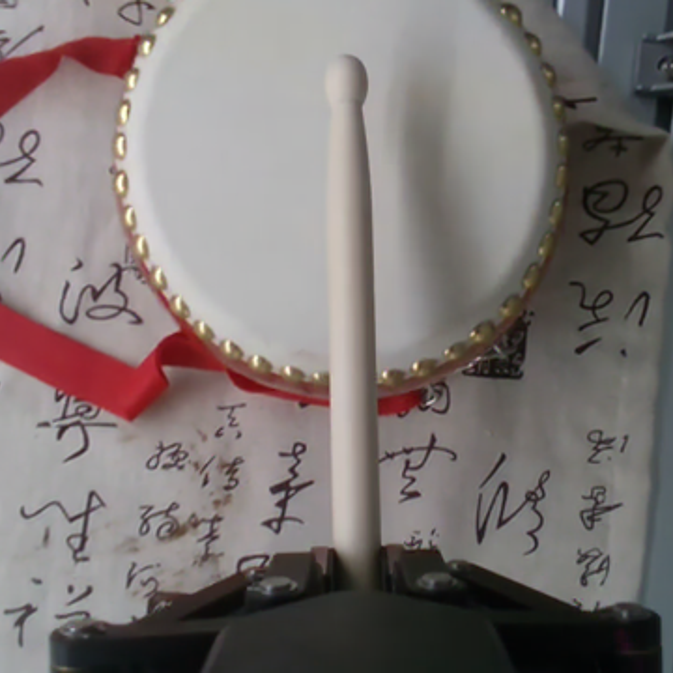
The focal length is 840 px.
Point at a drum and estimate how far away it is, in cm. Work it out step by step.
Position in the image: (223, 111)
Edges: (118, 199), (561, 199)
Size in the image = 561 - 118 = 443 px
Real size ~ 16.0 cm
Distance from the camera = focal length * real size / size in the image = 840 * 16.0 / 443 = 30.3 cm
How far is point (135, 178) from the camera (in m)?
0.30
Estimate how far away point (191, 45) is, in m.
0.30
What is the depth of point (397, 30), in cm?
29.5
